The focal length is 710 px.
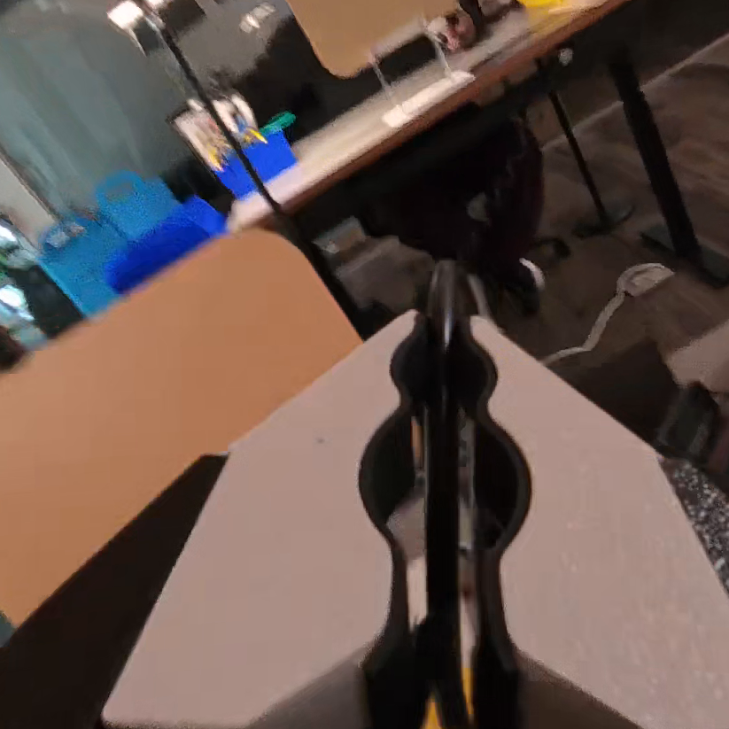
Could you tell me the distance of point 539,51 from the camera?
1.632 meters

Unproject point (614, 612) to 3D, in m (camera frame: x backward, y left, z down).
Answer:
(-0.071, -0.026, 0.026)

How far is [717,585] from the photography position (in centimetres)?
7.3

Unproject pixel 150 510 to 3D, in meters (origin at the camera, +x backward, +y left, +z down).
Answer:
(-0.089, 0.025, 0.018)

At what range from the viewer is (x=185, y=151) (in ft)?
12.578

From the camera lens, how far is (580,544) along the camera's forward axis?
0.260 feet

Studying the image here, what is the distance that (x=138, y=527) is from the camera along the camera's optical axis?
0.087 m

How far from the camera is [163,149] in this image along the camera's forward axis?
3.855 metres

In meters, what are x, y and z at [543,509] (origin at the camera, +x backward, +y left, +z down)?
(-0.085, -0.022, 0.018)

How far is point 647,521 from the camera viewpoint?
0.268 feet

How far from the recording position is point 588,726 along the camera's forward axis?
63mm

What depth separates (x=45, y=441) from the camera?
22.02 inches
